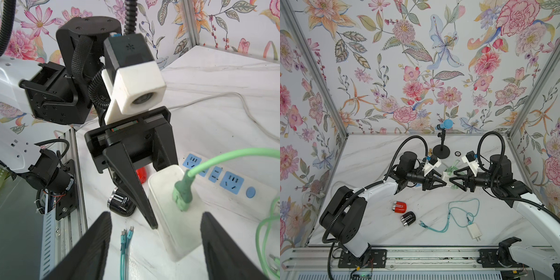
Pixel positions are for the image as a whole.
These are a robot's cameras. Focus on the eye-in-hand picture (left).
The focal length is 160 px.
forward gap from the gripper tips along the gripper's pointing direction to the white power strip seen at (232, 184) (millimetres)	166
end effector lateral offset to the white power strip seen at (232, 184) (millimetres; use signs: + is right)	+145
